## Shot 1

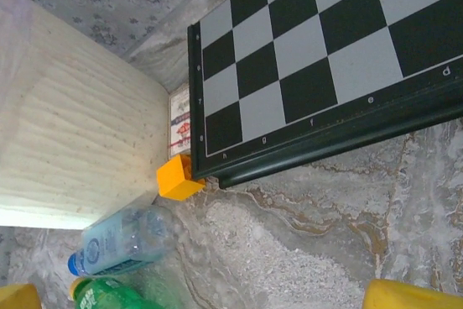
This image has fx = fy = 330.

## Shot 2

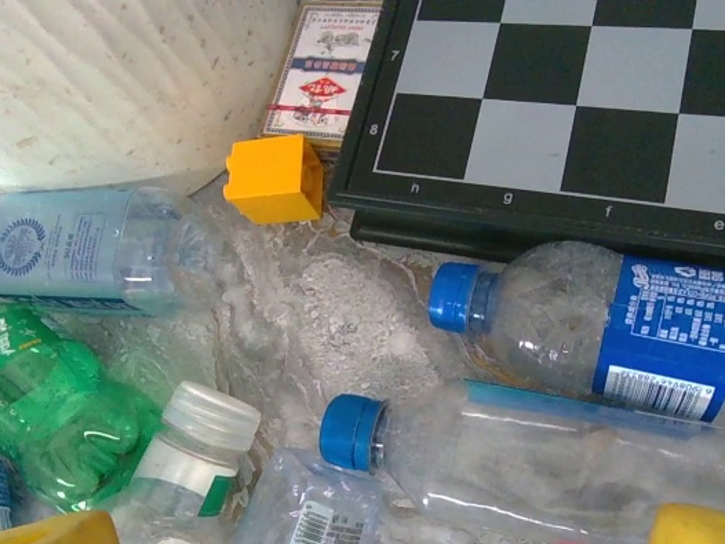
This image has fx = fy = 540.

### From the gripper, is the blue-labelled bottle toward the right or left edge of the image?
right

